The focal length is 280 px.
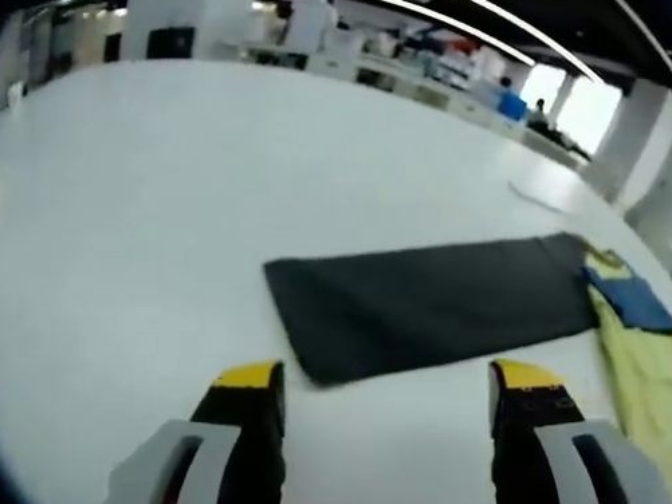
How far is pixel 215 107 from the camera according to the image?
406 millimetres

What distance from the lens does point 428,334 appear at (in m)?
0.168

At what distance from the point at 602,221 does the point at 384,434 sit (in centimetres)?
78.9

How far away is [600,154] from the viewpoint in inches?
109.52

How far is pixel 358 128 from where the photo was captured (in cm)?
45.6

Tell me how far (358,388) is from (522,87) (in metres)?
7.399

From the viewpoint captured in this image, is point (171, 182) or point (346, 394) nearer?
point (346, 394)

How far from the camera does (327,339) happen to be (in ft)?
0.504

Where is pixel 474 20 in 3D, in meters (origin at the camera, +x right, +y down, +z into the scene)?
(2.699, -5.007, 4.050)

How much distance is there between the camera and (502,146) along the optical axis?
0.710 m

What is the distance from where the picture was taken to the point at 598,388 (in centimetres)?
13.9

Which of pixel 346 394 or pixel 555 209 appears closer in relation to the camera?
pixel 346 394

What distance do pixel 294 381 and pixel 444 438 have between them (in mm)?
83

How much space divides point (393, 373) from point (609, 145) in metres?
4.996

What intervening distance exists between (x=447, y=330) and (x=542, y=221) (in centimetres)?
32.5

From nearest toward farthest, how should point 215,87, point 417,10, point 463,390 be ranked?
point 463,390
point 215,87
point 417,10

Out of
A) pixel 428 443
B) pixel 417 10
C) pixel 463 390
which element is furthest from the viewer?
pixel 417 10

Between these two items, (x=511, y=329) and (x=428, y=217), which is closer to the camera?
(x=511, y=329)

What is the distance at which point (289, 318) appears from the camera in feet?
0.522

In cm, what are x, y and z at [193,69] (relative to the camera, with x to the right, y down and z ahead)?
(-46.2, -53.9, 65.8)

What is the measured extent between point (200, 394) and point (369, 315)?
0.109 meters

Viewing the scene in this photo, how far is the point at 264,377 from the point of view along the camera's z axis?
0.097 m

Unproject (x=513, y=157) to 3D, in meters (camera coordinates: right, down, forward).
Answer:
(0.483, -0.266, 0.649)
